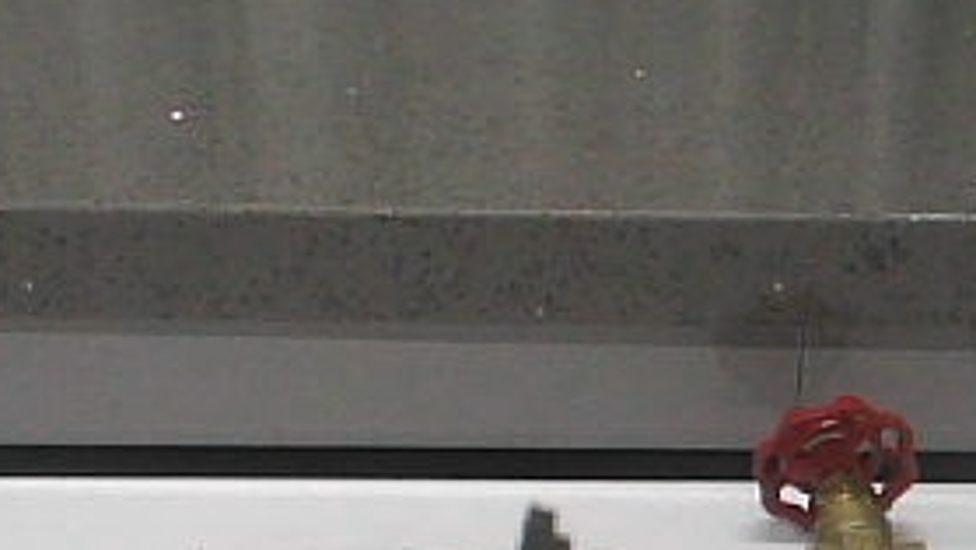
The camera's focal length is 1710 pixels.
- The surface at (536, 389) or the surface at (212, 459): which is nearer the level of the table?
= surface at (212, 459)
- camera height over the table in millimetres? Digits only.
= 266
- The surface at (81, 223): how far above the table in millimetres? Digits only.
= 88
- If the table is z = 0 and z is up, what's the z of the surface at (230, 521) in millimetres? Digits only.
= 0
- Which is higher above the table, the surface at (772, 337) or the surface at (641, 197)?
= surface at (641, 197)
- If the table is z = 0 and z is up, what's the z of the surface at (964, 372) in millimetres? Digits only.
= 37
